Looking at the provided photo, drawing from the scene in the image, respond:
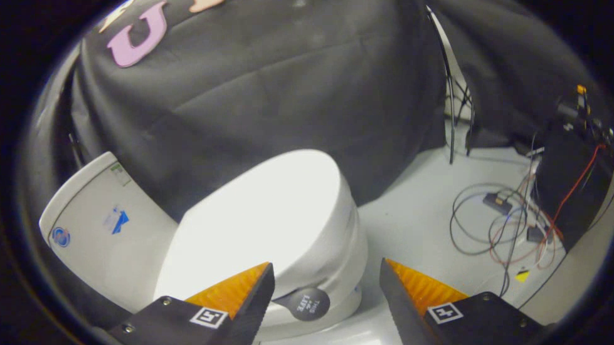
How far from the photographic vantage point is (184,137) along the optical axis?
0.660 metres

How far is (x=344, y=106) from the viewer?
0.664 meters

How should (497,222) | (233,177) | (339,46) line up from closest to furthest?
(497,222), (339,46), (233,177)

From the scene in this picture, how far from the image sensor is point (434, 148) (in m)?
0.901

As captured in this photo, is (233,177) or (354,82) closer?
(354,82)

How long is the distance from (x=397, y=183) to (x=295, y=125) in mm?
492

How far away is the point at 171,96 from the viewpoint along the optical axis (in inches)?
22.49

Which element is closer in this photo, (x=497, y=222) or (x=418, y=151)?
(x=497, y=222)

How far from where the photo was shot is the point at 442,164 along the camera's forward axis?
30.68 inches

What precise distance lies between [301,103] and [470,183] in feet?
2.347

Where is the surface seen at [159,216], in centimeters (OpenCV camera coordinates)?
(-43.1, 13.1, 47.1)

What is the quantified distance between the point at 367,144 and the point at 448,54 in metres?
0.668

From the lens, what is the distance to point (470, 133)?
0.776 meters

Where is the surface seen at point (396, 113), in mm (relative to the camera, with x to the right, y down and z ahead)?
(331, -265, 703)

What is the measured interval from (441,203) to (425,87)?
1.743ft

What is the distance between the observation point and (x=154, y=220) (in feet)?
1.448

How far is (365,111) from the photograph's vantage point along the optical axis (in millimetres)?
683
